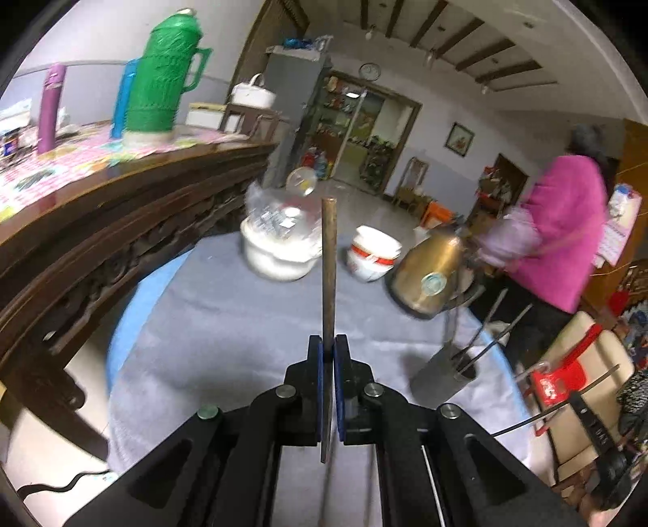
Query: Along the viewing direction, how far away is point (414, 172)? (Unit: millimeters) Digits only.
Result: 4085
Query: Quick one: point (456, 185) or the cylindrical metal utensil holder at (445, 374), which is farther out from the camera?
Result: point (456, 185)
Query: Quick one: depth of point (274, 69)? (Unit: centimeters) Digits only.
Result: 201.3
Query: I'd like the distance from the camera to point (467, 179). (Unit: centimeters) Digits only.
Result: 400.8
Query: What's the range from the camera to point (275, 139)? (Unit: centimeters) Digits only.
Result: 199.5
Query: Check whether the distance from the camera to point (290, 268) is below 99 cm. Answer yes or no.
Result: Yes
